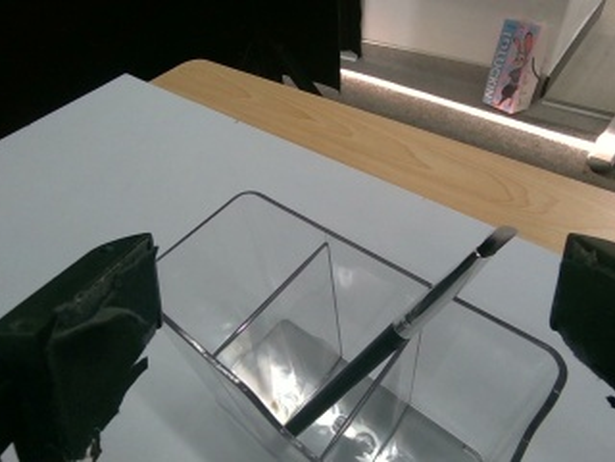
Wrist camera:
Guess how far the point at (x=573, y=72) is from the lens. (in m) 1.6
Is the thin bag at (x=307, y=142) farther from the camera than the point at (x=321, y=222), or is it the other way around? not found
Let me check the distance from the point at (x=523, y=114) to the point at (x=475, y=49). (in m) 0.3
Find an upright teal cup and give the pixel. no upright teal cup in view
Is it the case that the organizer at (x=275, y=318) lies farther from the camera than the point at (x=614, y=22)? no
